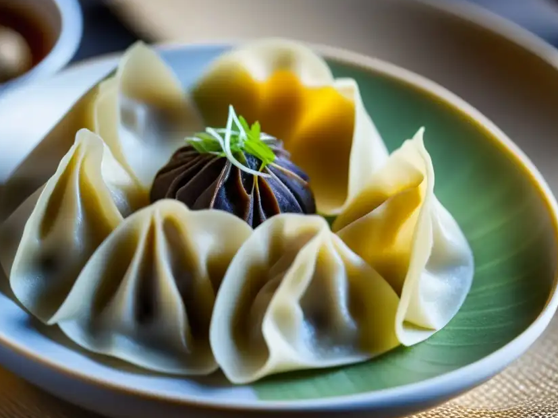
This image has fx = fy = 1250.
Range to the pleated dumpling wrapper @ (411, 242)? 41.7 cm
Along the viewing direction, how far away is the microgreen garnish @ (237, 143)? 44.4 cm
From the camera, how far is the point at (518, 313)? 41.0 cm
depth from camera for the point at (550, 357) 43.7 cm
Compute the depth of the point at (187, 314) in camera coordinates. 41.0 cm
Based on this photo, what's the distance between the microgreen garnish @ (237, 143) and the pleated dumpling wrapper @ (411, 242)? 7.2 cm
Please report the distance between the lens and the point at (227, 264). 41.7 cm
